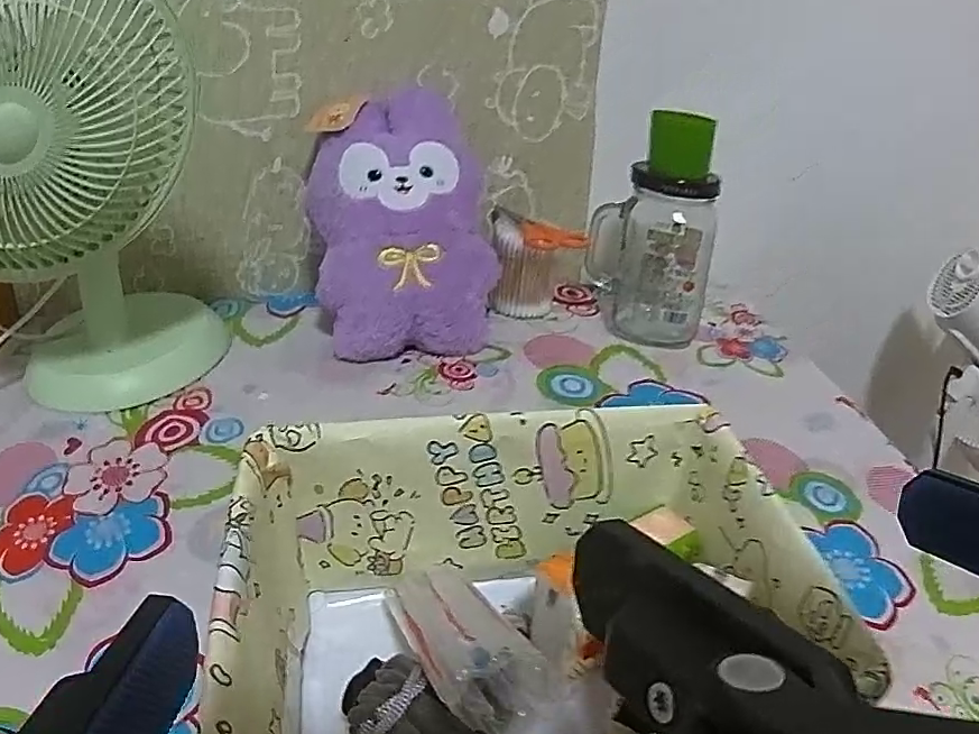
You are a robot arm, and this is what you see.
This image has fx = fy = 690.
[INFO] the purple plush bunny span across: 0.121 m.
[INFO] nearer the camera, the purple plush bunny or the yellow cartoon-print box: The yellow cartoon-print box.
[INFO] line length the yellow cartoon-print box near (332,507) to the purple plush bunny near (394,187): 0.296 m.
